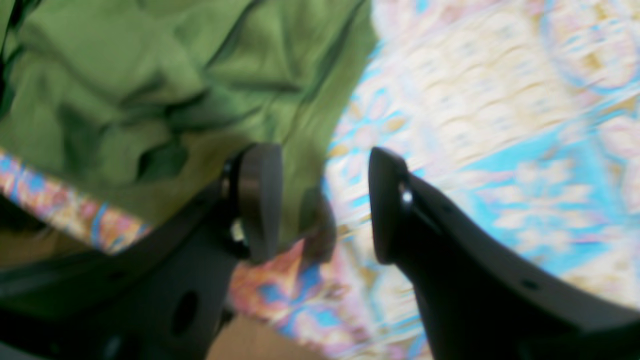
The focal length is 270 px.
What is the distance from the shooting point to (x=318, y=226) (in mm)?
196

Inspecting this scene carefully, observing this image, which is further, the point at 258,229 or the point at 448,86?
the point at 448,86

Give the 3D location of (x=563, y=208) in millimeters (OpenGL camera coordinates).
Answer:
(161, -18, -179)

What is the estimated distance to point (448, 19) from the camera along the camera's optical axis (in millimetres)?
191

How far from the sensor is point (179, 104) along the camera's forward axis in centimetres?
17.3

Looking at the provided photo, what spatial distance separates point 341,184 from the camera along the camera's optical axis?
0.194 metres

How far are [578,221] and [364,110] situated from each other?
0.159 metres

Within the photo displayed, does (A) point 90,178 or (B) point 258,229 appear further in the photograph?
(A) point 90,178

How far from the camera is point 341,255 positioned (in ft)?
0.634

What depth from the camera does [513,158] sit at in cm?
18.3

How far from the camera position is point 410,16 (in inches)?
7.61

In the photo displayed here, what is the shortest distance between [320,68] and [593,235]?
0.695ft

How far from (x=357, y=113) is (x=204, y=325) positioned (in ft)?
0.518

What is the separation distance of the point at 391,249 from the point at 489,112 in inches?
5.84

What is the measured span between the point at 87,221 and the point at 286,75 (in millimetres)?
189

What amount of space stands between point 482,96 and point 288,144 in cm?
13.7

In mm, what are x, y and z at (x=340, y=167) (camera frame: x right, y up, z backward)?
(14, 9, -194)

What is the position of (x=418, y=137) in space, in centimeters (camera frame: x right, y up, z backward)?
(6.8, 2.9, -19.0)

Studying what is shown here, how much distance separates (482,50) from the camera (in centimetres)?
18.8

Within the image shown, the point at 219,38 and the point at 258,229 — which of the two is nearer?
the point at 258,229

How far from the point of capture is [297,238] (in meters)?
0.195
